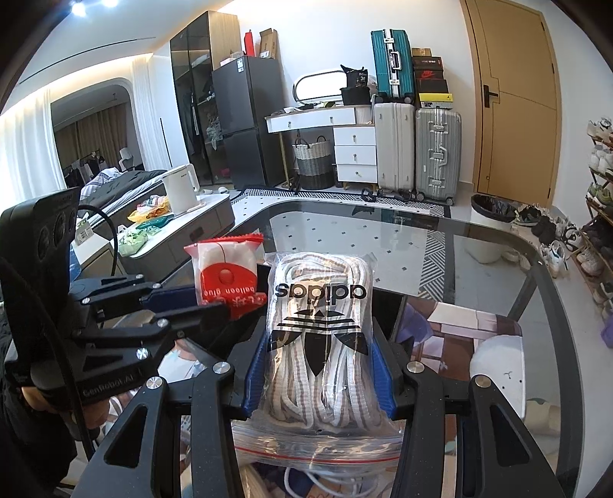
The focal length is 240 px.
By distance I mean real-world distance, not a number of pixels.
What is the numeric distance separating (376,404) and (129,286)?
18.5 centimetres

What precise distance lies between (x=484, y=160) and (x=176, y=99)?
11.616 ft

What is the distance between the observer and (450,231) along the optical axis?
450mm

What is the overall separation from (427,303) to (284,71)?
2.619m

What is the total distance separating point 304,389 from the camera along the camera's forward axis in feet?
0.308

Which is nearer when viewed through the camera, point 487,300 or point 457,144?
point 487,300

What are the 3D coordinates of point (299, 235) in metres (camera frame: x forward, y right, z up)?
(0.480, -0.039, 0.061)

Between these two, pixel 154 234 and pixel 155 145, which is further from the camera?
pixel 155 145

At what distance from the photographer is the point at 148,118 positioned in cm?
221.0

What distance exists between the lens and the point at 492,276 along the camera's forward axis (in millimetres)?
318

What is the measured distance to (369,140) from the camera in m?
1.601

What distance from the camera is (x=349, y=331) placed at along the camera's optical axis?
0.102 meters

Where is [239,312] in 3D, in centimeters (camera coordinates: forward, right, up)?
(15.8, -5.6, -3.3)

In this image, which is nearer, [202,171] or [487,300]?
[487,300]

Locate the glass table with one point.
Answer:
(422, 245)

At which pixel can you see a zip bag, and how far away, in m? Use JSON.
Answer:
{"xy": [318, 444], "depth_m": 0.085}

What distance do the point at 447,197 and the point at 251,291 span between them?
1.800 m

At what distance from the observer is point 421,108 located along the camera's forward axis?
4.251ft

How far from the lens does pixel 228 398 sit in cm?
6.6
